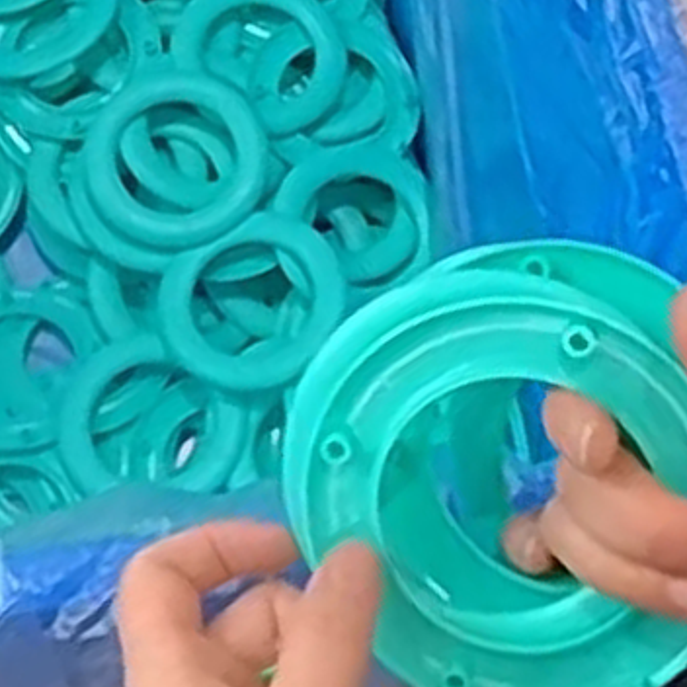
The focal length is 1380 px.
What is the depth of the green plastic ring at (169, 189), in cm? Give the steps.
Edge pixels: (172, 72), (172, 255)
Physical size: about 10.8 cm
Apparent size = 255 - 72 = 183 px
Depth = focal length * physical size / apparent size = 1380 * 10.8 / 183 = 81.4 cm
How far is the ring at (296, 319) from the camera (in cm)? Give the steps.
Edge pixels: (157, 301), (346, 301)
Physical size: about 10.7 cm
Apparent size = 346 - 157 = 189 px
Depth = focal length * physical size / apparent size = 1380 * 10.7 / 189 = 78.1 cm
